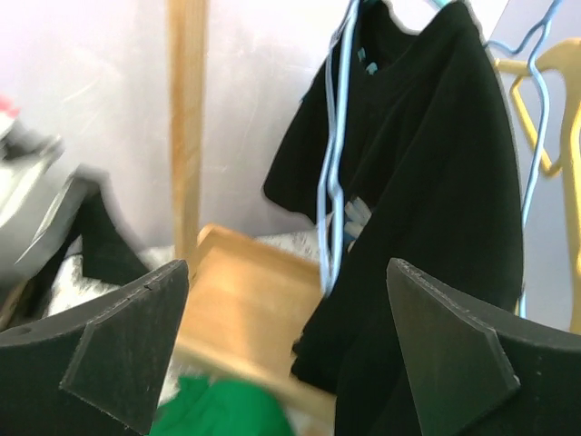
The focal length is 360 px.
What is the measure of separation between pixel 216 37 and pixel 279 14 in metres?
0.095

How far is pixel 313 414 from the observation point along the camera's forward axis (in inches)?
19.34

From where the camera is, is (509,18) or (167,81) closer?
(167,81)

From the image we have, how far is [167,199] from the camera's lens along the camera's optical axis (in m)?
0.645

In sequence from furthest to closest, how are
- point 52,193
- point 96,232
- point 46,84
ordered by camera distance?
point 46,84 > point 96,232 > point 52,193

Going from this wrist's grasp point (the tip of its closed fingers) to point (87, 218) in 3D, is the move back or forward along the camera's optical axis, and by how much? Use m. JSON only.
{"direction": "forward", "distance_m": 0.083}

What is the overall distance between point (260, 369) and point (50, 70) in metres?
0.484

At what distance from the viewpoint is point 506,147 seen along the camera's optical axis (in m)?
0.207

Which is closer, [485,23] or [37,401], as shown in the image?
[37,401]

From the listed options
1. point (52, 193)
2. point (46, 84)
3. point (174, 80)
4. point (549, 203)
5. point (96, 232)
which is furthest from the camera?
point (549, 203)

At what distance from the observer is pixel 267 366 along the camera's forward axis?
53.4 cm

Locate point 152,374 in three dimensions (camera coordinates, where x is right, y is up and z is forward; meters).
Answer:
(-0.043, -0.048, 0.111)

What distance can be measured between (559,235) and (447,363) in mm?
593

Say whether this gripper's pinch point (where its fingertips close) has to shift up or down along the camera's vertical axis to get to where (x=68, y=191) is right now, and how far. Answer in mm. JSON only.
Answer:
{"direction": "up", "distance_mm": 33}

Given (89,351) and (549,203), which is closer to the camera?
(89,351)

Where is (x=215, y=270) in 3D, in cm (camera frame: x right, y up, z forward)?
(-13.6, -8.7, 64.6)

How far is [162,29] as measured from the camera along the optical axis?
46.8 centimetres

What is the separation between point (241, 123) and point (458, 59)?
1.395 feet

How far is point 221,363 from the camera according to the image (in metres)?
0.482

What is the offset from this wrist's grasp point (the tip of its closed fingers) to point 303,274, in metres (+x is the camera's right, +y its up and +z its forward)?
(0.025, -0.078, 0.506)

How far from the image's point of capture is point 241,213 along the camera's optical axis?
72.8cm

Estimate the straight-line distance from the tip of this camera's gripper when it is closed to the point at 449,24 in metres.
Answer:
0.192

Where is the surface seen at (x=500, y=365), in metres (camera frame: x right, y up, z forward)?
(0.041, -0.028, 0.069)

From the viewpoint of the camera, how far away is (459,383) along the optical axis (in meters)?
0.086

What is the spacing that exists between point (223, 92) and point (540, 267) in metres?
0.584

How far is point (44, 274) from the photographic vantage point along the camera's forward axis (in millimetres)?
200

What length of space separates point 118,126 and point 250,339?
0.384 metres
